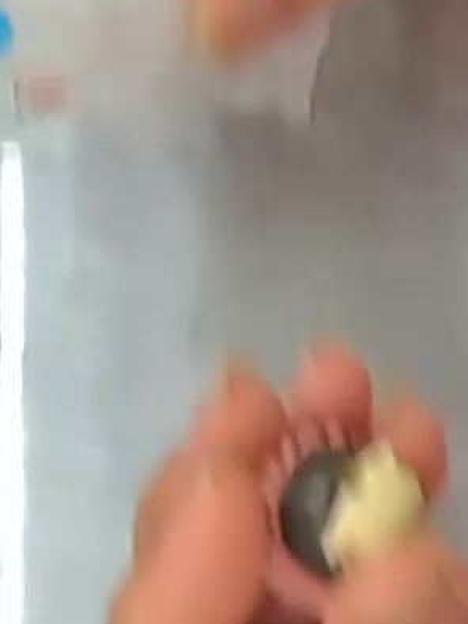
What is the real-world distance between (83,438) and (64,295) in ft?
0.093

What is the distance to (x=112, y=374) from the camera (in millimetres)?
172

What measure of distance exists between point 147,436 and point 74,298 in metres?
0.031

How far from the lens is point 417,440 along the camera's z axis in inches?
4.49

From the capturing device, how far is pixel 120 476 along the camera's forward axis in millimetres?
164

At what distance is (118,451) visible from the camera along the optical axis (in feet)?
0.547

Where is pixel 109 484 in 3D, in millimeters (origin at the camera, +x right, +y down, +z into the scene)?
(-22, 31, 164)

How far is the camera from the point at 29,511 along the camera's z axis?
6.30 inches

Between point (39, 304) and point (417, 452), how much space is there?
0.088 metres

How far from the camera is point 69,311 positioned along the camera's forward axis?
0.175 meters

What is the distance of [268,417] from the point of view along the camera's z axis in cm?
10.8

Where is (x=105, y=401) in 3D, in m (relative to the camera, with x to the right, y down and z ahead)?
(-0.024, 0.017, 0.170)

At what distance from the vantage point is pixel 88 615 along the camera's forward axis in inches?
6.06

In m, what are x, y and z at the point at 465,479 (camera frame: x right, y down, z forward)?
(0.040, 0.029, 0.166)

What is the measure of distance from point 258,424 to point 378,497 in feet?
0.051

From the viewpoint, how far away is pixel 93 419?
16.9 cm
